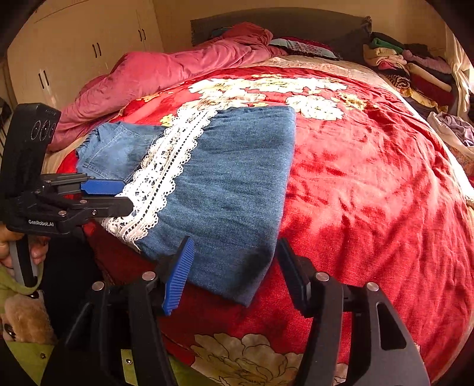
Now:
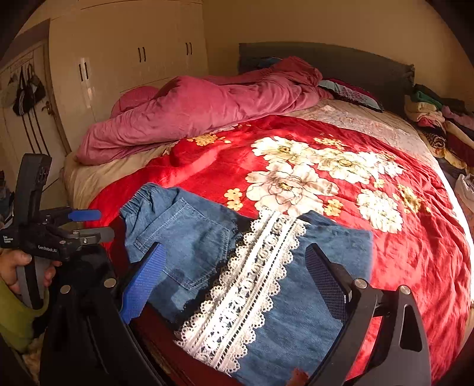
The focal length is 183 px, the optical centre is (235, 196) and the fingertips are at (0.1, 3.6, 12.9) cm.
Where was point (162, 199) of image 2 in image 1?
[106, 130]
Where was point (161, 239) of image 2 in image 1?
[102, 154]
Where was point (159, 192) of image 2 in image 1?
[104, 126]
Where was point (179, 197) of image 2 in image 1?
[119, 126]
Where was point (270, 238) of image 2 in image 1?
[184, 124]
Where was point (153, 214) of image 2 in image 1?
[99, 142]
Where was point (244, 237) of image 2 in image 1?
[164, 131]
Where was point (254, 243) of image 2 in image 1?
[170, 132]
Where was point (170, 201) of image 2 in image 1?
[113, 131]
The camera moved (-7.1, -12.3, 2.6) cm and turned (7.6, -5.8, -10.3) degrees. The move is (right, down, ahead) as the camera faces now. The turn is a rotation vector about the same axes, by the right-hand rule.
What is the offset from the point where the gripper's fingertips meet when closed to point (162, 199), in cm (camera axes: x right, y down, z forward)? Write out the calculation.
In image 1: (106, 130)
Lens distortion: too large to triangulate
Depth ≈ 26.3 cm
Right of the camera ≈ -11.2 cm
Down from the camera ≈ 0.4 cm
From the fingertips = (right, down, depth) − fingertips = (-11.2, 0.4, 26.3) − (0.1, 3.6, 12.9) = (-11.3, -3.2, 13.4) cm
Would closing now pinch that exact spot? no
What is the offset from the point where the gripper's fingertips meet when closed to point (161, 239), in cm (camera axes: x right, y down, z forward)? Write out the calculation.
In image 1: (102, 154)
Lens distortion: too large to triangulate
Depth ≈ 22.3 cm
Right of the camera ≈ -9.9 cm
Down from the camera ≈ 5.6 cm
From the fingertips = (right, down, depth) − fingertips = (-9.9, 5.6, 22.3) − (0.1, 3.6, 12.9) = (-10.0, 2.0, 9.4) cm
Would closing now pinch that exact spot? no
